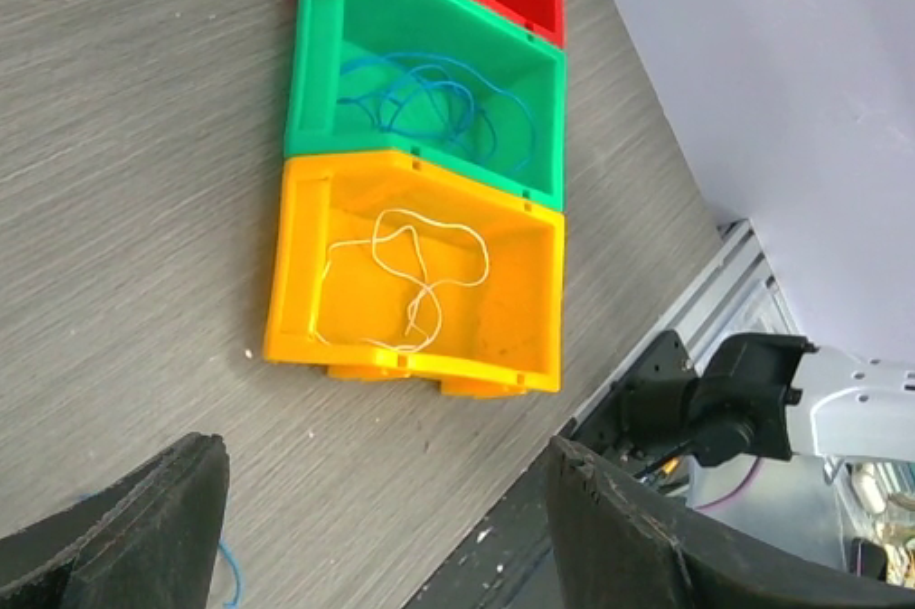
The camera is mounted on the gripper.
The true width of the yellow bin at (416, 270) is 12.2 cm.
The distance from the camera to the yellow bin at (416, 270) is 48.9 cm.
